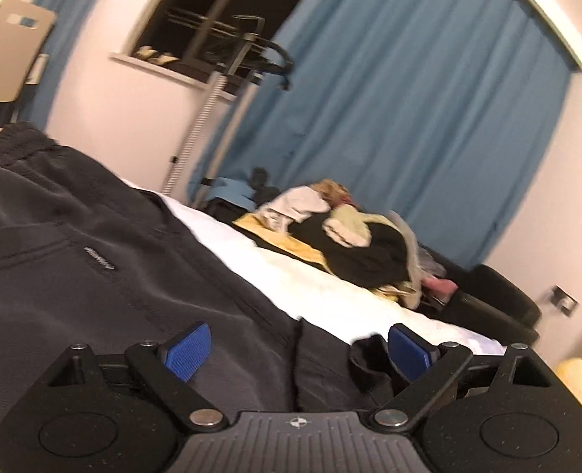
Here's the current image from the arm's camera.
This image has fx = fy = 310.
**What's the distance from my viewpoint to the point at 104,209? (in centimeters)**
approximately 28 centimeters

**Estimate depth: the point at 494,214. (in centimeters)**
approximately 162 centimeters

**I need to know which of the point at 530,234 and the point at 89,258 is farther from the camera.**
the point at 530,234

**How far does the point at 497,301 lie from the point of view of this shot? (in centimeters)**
approximately 139 centimeters

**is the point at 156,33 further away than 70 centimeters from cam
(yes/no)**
yes

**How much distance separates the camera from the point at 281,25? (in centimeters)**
approximately 130 centimeters

